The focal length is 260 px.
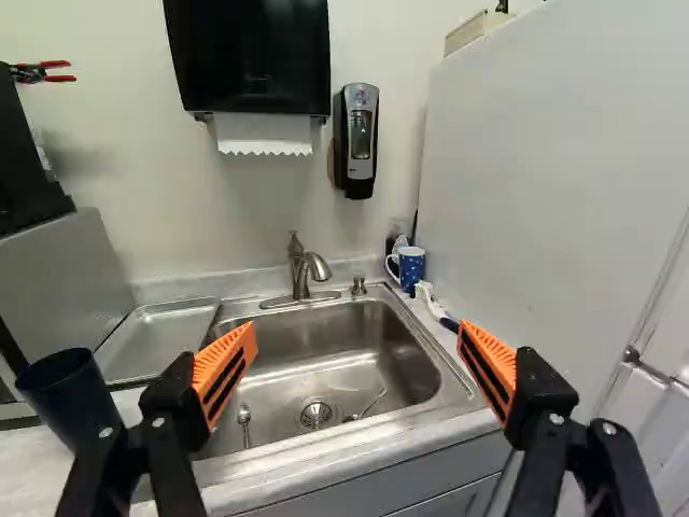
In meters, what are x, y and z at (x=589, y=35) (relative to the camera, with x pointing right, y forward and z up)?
(0.331, 0.343, 0.332)

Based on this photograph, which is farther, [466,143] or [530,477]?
[466,143]

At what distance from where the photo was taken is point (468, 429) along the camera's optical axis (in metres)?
0.451

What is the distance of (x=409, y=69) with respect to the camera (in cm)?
74.0

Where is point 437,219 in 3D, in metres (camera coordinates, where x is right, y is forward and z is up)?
(0.250, 0.772, 0.152)

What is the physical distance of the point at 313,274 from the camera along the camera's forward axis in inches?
23.99

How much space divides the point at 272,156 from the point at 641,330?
85.5 cm

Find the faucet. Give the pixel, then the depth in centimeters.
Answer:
[299,276], 77.0 centimeters

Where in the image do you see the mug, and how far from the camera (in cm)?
[411, 268], 83.4 cm

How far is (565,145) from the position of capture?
397mm

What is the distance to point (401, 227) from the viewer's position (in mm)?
915

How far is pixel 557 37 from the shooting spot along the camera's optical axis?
0.386m

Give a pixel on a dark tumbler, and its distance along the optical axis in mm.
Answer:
(70, 397), 341 mm

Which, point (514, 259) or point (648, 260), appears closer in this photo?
point (648, 260)

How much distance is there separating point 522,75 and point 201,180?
79.2 cm

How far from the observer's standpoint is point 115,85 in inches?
23.46

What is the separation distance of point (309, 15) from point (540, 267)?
24.90 inches

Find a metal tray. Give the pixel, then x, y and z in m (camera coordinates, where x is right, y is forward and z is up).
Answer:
[163, 335], at (-0.507, 0.678, -0.174)

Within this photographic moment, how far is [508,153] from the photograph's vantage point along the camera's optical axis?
0.503 meters

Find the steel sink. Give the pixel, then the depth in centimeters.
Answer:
(324, 349), 84.7 centimeters

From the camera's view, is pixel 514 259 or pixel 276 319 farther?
pixel 276 319

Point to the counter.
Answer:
[31, 464]

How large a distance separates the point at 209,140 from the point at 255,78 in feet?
0.943
